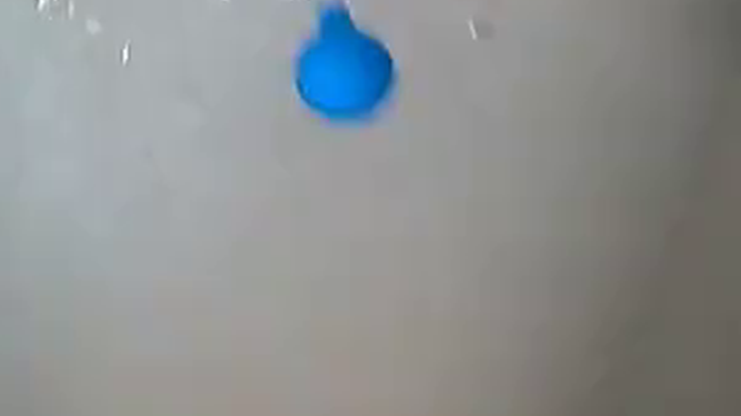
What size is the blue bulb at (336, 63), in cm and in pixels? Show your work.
True size: about 3.4 cm
Edge pixels: (303, 47), (391, 91)
Size in the image = sqrt((391 - 303)^2 + (91 - 47)^2) = 98 px
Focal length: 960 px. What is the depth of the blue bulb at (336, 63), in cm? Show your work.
Depth = focal length * true size / size in the image = 960 * 3.4 / 98 = 33.3 cm
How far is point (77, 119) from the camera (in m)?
0.591
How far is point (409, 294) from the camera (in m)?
0.562
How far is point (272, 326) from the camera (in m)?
0.588
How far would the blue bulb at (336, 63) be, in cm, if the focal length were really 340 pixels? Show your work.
Depth = focal length * true size / size in the image = 340 * 3.4 / 98 = 11.8 cm
